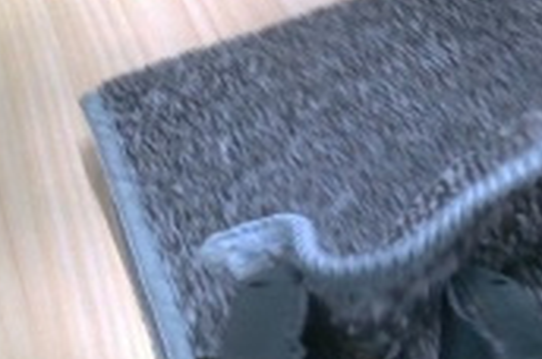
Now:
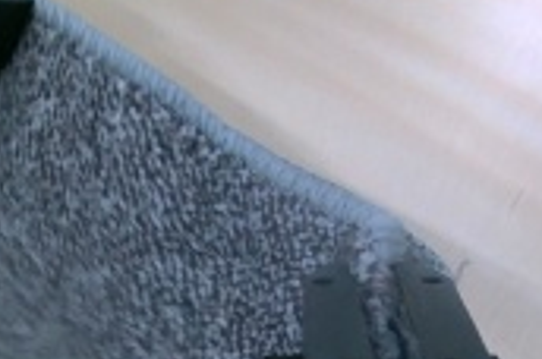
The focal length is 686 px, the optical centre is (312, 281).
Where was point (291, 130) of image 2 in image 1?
out of view
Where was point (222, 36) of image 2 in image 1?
out of view
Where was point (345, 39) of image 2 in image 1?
out of view
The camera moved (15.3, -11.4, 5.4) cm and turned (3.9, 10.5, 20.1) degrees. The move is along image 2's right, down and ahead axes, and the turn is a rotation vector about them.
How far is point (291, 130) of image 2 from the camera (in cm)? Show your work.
Match in image 1: out of view, so can't triangulate
Depth ≈ 17.2 cm
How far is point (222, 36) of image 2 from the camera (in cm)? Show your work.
Match in image 1: out of view, so can't triangulate
Depth ≈ 19.8 cm
